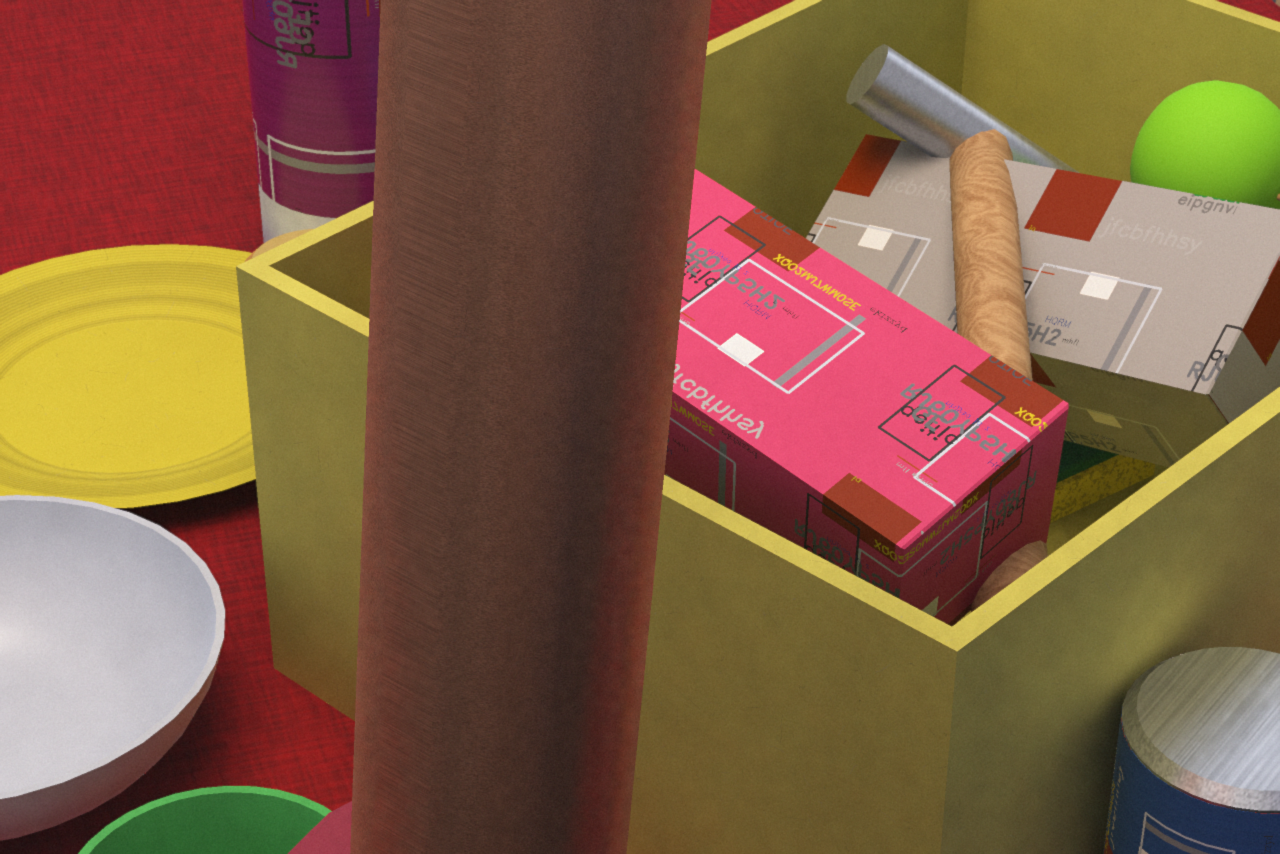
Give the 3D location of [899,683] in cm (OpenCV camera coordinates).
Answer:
(7.2, 7.1, 74.9)

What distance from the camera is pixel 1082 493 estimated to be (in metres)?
1.063

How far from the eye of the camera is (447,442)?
1.865 feet

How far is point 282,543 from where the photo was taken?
95.0cm

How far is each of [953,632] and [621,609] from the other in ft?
0.528

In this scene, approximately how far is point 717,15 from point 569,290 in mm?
930

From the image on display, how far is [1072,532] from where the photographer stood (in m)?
1.057

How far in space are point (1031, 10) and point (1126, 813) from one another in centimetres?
43.5

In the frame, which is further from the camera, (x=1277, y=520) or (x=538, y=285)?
(x=1277, y=520)

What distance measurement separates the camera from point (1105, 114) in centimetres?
112.4

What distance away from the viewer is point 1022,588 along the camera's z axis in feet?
2.461

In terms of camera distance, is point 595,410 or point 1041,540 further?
point 1041,540

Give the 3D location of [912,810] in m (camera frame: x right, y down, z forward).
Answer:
(0.077, 0.109, 0.768)

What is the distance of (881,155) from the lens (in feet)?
3.494

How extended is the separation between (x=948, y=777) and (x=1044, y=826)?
2.93 inches

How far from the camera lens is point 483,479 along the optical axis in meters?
0.571

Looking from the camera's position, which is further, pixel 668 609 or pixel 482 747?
pixel 668 609
